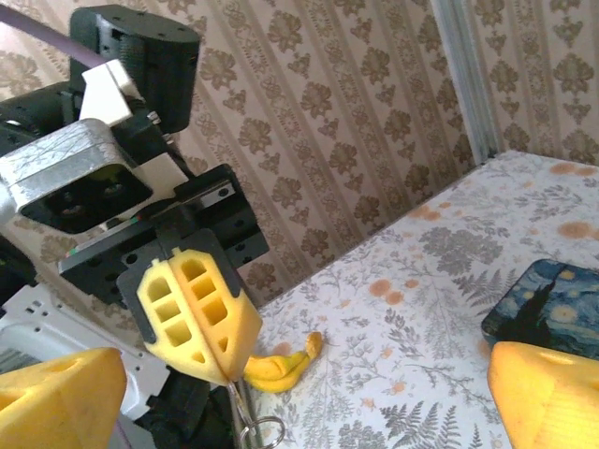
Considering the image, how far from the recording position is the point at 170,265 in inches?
7.02

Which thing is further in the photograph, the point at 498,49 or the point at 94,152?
the point at 498,49

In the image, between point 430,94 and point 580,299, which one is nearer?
point 580,299

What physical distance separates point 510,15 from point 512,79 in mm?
121

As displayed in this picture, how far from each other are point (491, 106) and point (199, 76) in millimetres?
618

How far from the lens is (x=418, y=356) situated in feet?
1.614

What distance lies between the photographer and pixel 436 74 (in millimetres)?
785

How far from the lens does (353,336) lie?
0.577 metres

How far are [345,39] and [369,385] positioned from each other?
0.614m

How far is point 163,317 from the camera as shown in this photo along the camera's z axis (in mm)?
173

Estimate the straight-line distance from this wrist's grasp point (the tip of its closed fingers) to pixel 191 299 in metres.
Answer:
0.095

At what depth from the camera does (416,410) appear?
435 millimetres

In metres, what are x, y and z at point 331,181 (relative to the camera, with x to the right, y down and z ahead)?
(0.064, -0.094, 0.794)

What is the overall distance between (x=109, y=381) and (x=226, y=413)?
52.4 cm

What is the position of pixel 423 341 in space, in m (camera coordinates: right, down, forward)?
(0.169, 0.164, 0.508)

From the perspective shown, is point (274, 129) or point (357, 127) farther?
point (357, 127)

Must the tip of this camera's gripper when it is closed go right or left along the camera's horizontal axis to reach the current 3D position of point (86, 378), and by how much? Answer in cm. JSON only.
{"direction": "left", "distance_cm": 4.7}

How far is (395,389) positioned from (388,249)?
0.300 metres

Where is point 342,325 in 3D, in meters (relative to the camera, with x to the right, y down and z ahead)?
(0.066, 0.168, 0.605)

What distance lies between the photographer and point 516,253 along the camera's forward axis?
560 millimetres

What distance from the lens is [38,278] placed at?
2.097 feet

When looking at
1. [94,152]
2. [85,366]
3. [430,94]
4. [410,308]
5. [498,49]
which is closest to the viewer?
[85,366]

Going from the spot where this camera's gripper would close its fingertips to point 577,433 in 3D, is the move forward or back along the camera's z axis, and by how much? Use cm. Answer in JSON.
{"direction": "back", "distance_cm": 3.1}

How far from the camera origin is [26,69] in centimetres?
56.8

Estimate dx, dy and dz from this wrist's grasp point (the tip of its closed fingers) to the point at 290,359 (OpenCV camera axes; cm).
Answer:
(-1.8, 16.5, 44.6)

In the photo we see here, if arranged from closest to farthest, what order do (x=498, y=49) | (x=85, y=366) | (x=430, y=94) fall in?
(x=85, y=366) → (x=498, y=49) → (x=430, y=94)

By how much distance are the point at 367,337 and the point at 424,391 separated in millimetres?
128
